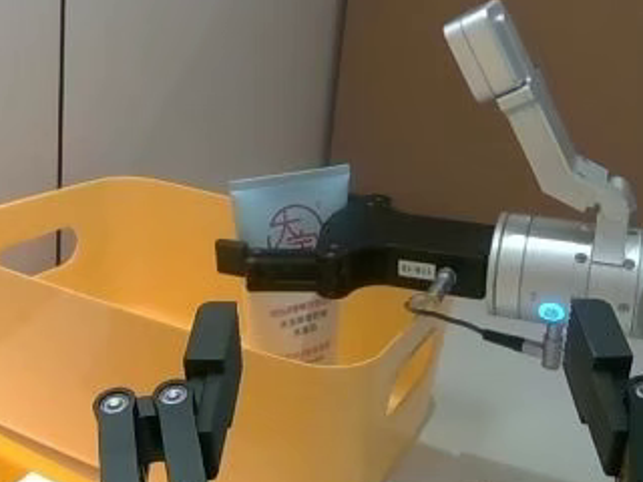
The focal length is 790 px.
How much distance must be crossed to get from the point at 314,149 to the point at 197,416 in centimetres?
83.2

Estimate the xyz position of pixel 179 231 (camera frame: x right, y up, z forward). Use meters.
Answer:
(-0.112, 0.008, 0.641)

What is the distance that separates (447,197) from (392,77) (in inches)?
6.16

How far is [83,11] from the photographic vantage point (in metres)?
0.584

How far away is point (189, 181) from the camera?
2.518 feet

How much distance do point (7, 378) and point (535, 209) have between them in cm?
59.0

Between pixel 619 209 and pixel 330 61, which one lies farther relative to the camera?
pixel 330 61

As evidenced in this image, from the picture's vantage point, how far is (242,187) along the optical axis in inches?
17.77

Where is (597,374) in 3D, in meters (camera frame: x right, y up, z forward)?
(0.058, -0.028, 0.165)

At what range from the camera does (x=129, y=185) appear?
0.641 metres

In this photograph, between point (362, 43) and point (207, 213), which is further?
point (362, 43)

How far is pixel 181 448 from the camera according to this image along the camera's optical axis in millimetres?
157

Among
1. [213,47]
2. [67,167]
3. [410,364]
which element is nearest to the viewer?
[410,364]

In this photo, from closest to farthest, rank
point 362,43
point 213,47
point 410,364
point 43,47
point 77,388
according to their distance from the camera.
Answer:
point 77,388, point 410,364, point 43,47, point 213,47, point 362,43

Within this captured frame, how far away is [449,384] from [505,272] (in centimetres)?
23.6

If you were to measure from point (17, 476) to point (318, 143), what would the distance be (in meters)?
0.675

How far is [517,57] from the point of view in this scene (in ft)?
1.175

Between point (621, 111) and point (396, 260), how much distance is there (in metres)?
0.485

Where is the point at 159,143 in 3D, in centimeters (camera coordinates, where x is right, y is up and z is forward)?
(-14.3, 8.8, 71.0)

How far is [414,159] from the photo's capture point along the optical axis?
3.078 feet

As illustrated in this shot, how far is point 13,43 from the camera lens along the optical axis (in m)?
0.537

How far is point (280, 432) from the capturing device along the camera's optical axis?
1.339 feet

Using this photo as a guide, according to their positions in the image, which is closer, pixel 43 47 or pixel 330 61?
pixel 43 47
